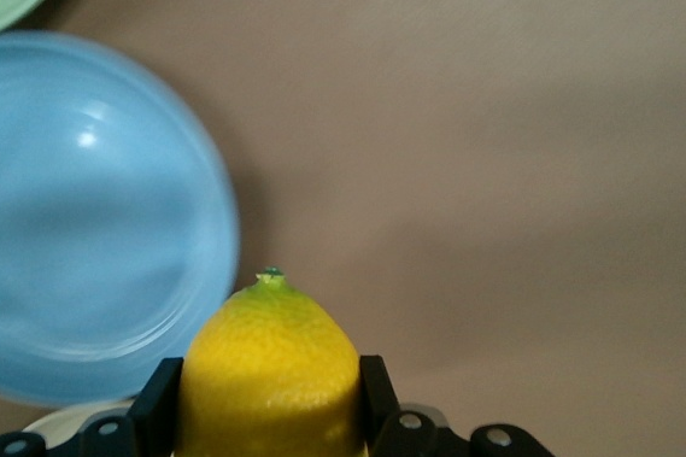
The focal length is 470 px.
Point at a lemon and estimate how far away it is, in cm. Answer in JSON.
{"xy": [269, 382], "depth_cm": 11.8}
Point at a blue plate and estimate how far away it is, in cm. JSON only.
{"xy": [76, 220], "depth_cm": 25.4}
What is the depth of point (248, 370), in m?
0.12
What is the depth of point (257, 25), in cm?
24.1
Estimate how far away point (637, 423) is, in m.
0.28
